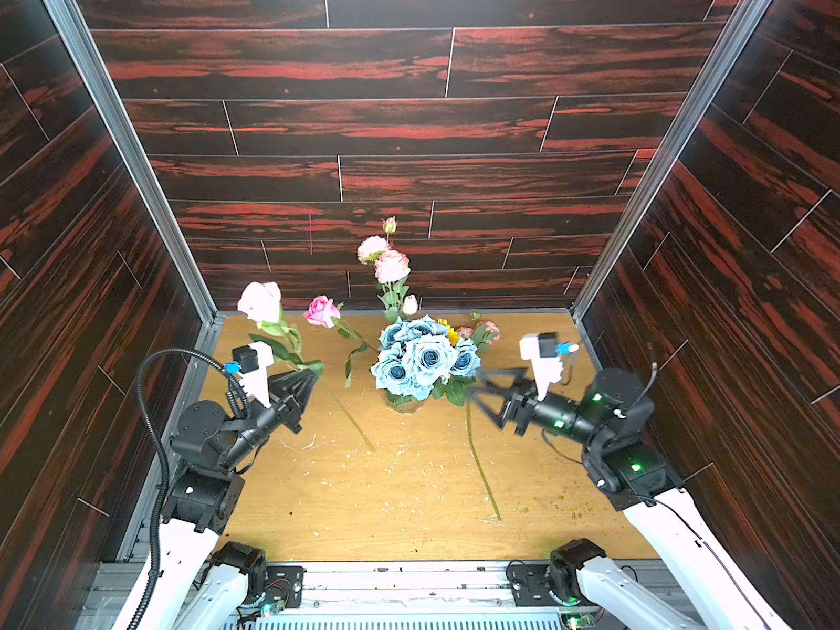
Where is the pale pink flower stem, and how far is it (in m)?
(483, 334), 1.086 m
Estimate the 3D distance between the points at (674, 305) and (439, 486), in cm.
66.1
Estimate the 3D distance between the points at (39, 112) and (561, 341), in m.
0.909
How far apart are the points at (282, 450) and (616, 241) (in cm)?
102.3
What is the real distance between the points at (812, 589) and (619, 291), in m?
0.697
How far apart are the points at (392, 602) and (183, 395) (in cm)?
76.2
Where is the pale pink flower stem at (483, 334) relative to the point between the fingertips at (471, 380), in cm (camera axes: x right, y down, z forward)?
15.2, -9.4, 46.5
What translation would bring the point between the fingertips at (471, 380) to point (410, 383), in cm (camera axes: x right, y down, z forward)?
-9.4, 0.8, 4.2
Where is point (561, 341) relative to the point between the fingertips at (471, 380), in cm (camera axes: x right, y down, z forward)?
10.9, -6.2, -7.7
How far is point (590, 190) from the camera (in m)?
0.943
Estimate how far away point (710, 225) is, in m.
0.763
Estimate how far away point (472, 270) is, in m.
1.120
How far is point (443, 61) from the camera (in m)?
0.722
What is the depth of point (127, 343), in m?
0.863
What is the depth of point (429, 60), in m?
0.721
